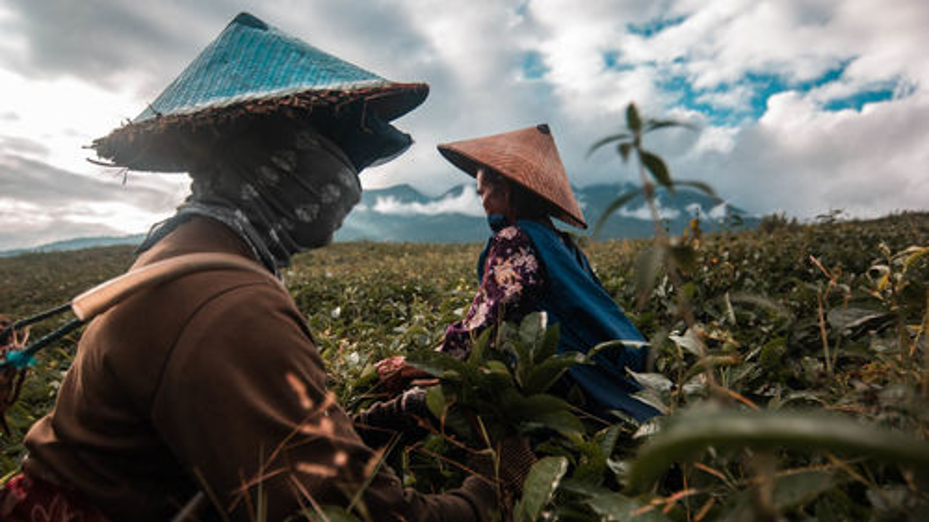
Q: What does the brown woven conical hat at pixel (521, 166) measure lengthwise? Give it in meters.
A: 0.418 m.
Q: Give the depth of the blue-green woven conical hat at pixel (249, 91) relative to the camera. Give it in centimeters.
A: 80.1 cm.
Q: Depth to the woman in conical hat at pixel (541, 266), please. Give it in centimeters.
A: 117.3 cm.
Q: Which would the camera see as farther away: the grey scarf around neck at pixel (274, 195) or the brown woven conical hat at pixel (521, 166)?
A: The brown woven conical hat.
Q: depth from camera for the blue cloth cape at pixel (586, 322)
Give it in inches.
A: 44.4 in.
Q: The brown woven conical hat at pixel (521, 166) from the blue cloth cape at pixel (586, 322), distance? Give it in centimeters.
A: 40.9 cm.
